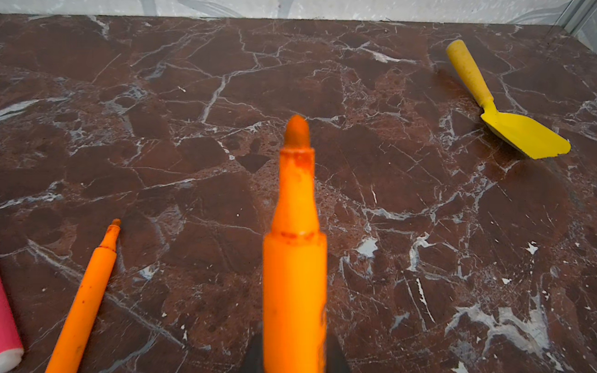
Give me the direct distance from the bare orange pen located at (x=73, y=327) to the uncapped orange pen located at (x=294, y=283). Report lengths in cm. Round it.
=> Taking depth into account, the bare orange pen located at (x=73, y=327) and the uncapped orange pen located at (x=294, y=283) are 19 cm apart.
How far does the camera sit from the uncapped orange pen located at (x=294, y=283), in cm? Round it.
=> The depth at the uncapped orange pen located at (x=294, y=283) is 7 cm.
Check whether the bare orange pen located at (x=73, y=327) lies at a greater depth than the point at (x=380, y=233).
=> no
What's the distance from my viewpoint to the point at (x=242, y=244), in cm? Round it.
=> Measured from the camera, the point at (x=242, y=244) is 25 cm away.
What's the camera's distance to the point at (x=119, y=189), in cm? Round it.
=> From the viewpoint of this photo, the point at (x=119, y=189) is 26 cm away.
